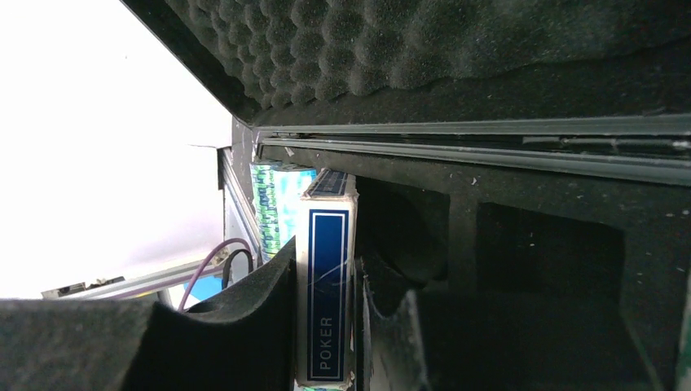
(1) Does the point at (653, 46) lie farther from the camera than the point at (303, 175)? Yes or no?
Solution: No
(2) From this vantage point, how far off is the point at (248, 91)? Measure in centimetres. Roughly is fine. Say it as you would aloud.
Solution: Twenty-seven centimetres
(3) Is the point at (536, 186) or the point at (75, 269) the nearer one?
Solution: The point at (536, 186)
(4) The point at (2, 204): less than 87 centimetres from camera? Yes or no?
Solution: Yes
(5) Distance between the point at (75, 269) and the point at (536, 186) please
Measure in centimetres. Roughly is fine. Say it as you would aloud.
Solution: Seventy-nine centimetres
